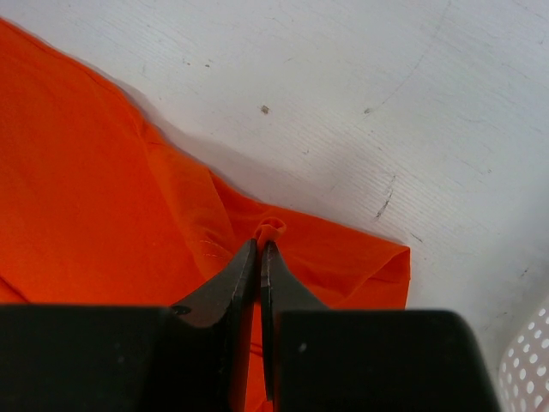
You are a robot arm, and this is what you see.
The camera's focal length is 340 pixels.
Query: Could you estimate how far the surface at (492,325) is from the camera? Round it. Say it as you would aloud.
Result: twenty-four centimetres
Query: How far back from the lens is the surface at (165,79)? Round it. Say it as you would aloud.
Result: twenty-six centimetres
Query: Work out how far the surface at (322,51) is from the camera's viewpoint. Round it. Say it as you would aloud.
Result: twenty-four centimetres
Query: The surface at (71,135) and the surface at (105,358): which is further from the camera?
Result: the surface at (71,135)
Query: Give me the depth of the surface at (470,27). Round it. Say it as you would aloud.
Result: twenty-two centimetres
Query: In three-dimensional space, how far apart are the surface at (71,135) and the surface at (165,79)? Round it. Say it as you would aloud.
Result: nine centimetres
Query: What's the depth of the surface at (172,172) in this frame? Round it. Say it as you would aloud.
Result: twenty-six centimetres
